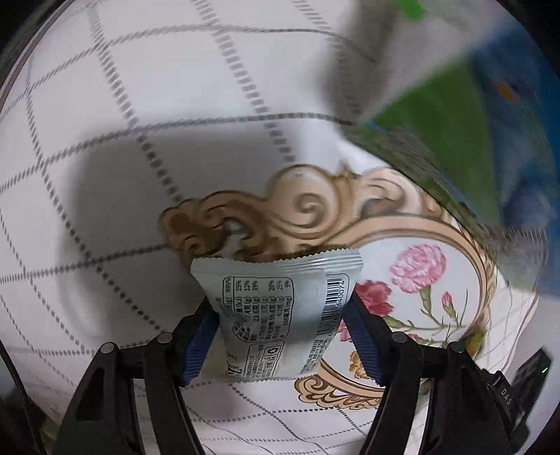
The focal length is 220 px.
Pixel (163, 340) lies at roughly 2.6 in from the camera.
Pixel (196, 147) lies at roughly 3.5 in from the camera.
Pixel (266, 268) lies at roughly 3.5 in from the camera.
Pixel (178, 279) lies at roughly 3.9 in from the camera.
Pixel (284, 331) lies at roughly 3.9 in from the camera.
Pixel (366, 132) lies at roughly 3.5 in from the camera.
